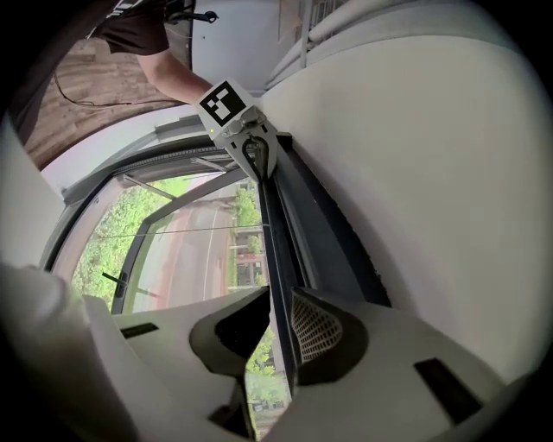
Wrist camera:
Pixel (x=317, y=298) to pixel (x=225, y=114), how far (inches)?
10.8
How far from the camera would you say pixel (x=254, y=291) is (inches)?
3.7
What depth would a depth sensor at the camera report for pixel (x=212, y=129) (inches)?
7.1
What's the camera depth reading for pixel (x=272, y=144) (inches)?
8.9
